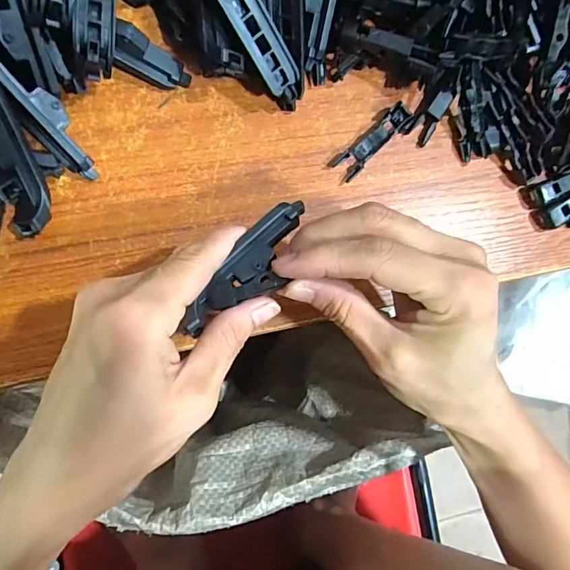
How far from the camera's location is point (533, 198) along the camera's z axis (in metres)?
0.270

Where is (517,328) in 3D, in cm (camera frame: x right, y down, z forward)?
(40.2, 7.5, 77.8)

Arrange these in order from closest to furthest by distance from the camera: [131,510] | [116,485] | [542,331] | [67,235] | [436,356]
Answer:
[116,485] → [436,356] → [67,235] → [131,510] → [542,331]

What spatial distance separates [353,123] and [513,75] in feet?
0.313

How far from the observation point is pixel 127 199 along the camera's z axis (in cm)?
23.6

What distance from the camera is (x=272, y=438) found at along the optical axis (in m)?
0.318

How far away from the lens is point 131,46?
21.7cm

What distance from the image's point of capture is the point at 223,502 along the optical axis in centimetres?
26.8

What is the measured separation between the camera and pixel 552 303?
784mm

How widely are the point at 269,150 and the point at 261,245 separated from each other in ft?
0.252

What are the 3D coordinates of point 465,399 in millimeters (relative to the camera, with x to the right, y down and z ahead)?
(75, 47, 187)

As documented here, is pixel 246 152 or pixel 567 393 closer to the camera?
pixel 246 152

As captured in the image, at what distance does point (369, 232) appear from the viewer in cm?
17.8

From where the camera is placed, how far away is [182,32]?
231mm

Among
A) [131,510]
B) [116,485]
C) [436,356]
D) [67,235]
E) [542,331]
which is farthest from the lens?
[542,331]

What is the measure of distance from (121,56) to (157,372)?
156 mm

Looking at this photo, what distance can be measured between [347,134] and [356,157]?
0.015 metres

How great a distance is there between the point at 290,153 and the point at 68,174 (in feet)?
0.383

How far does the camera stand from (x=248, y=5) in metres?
0.213

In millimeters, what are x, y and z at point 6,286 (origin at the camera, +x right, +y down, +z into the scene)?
(-139, 1, 225)

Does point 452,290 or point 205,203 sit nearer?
point 452,290

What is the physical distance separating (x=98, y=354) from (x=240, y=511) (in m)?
0.161

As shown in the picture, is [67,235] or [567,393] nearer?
[67,235]
